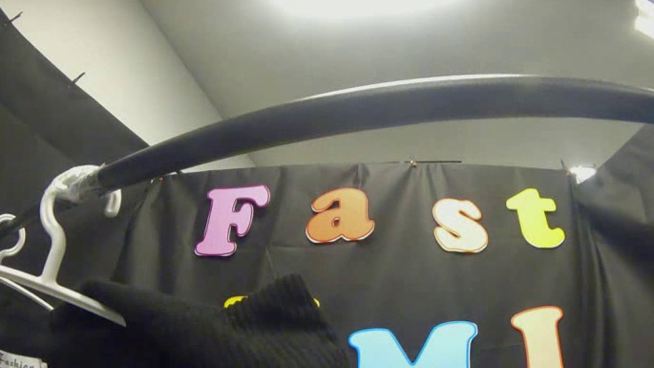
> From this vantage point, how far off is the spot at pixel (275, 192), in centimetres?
114.9 cm
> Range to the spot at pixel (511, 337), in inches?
23.4 in
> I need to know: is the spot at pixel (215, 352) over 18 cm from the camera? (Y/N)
N
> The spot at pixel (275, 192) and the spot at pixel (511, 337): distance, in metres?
0.963 m
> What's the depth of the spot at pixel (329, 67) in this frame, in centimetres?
211.7 cm
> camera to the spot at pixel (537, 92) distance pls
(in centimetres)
8.4 cm
